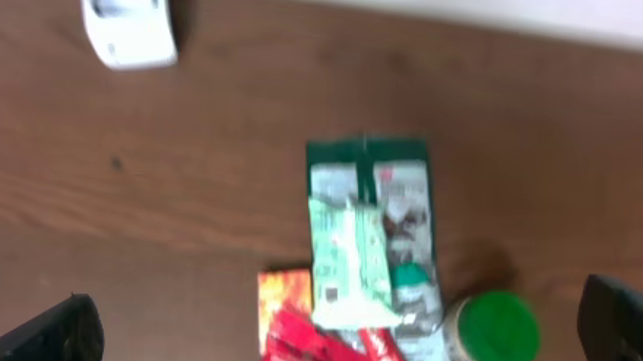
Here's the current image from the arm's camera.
the spot at (54, 262) distance from lens (mm): 491
the spot at (312, 3) distance from lens (mm): 618
the spot at (326, 335) distance from lens (mm): 459
the spot at (146, 8) distance from lens (mm): 522
the spot at (316, 72) distance from lens (mm): 584
the spot at (48, 205) distance from lens (mm): 510
the spot at (316, 72) distance from the spot at (48, 205) (mm): 336
the spot at (534, 196) camera range (mm): 547
